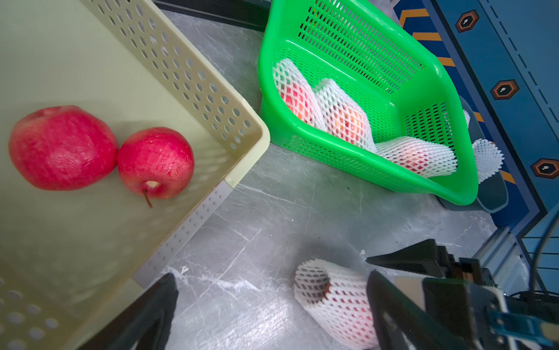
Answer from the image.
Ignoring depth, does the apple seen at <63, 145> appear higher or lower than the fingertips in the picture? The apple seen at <63, 145> is higher in the picture.
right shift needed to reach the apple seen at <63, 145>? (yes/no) No.
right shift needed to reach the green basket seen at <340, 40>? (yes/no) Yes.
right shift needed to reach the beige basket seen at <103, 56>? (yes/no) No.
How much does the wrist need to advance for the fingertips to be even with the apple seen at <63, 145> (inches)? Something like 2.6 inches.
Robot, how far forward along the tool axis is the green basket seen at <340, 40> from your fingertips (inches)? Close to 13.4 inches.
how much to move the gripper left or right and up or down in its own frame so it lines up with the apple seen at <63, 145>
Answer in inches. Shift 5.7 inches left and 1.7 inches up.
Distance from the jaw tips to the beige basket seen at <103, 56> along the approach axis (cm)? 18.2 centimetres forward.
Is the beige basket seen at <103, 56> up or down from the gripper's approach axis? It's up in the gripper's frame.
